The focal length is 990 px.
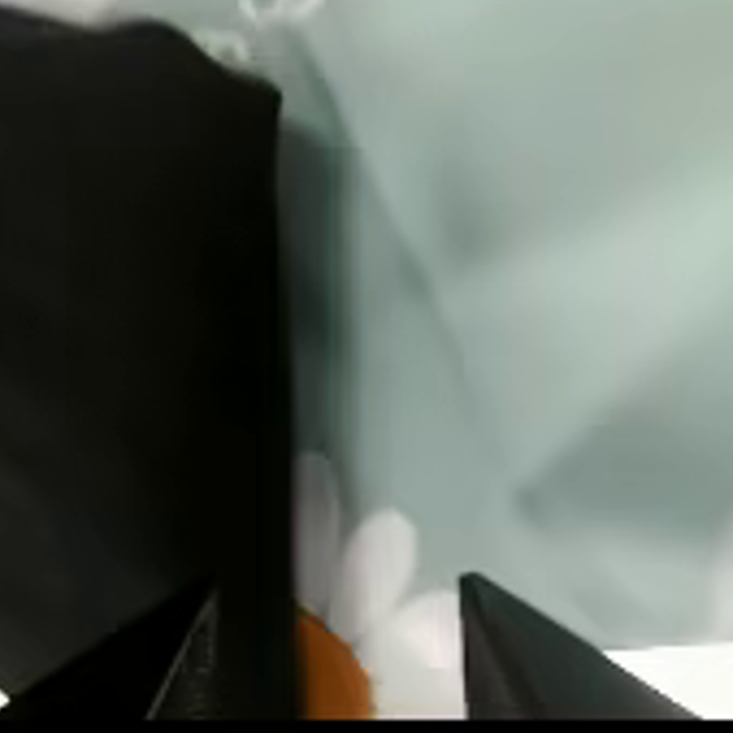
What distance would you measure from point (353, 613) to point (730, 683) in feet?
0.28

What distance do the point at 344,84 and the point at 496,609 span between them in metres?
0.09

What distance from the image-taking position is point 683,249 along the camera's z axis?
0.14 m

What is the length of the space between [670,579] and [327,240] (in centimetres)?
8.2

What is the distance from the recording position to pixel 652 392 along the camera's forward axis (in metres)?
0.15

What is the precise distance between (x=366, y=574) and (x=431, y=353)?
0.06 m

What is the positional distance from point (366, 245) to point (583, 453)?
5.1 centimetres

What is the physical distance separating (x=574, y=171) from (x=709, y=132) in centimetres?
2.0

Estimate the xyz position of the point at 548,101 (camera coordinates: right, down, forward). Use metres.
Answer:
(0.025, -0.037, 0.141)

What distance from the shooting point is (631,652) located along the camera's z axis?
17.3 centimetres

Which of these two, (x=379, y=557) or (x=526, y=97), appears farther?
(x=379, y=557)

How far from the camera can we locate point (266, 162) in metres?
0.18

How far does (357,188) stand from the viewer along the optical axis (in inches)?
6.68

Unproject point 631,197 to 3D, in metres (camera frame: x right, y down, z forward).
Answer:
(0.036, -0.023, 0.138)

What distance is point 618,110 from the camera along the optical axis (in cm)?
13.5

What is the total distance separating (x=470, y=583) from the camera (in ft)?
0.62

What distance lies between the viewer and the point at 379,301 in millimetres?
177

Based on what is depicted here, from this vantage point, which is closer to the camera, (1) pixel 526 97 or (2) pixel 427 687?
(1) pixel 526 97

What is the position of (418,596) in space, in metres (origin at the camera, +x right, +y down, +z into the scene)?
(0.011, 0.048, 0.204)

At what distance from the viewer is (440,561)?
7.69 inches
